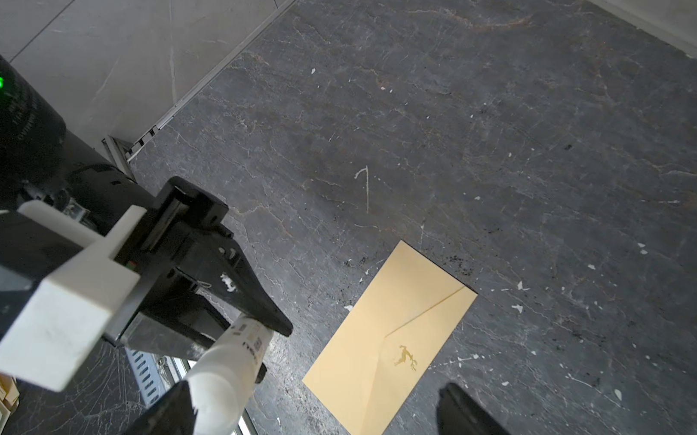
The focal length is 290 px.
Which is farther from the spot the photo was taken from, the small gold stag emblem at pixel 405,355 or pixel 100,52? Pixel 100,52.
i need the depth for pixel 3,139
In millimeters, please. Around 115 millimeters.
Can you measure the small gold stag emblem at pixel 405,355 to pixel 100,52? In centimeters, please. Around 66.9 centimeters.
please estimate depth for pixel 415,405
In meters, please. Around 0.345 meters.
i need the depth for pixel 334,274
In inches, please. Around 15.9 inches.
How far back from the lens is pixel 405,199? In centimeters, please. Around 41.8 centimeters.
